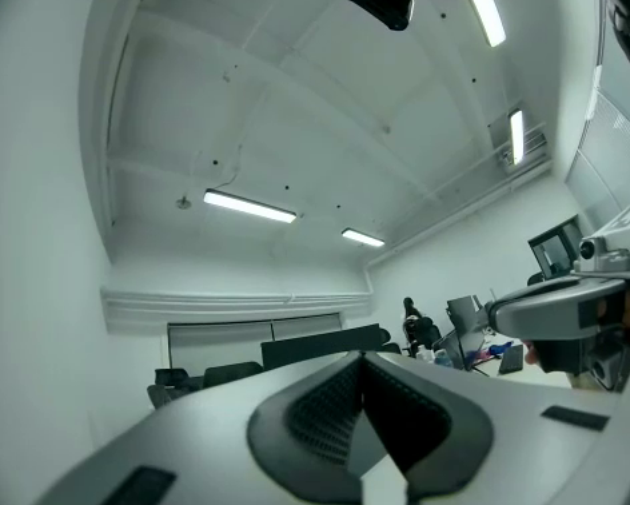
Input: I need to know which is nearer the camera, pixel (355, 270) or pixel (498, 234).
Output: pixel (498, 234)
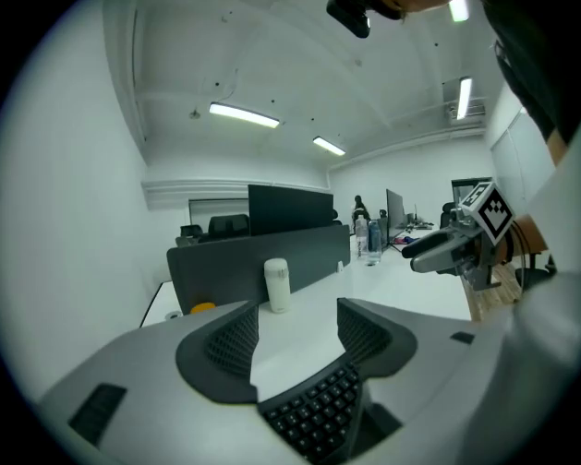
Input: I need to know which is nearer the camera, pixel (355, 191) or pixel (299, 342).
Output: pixel (299, 342)
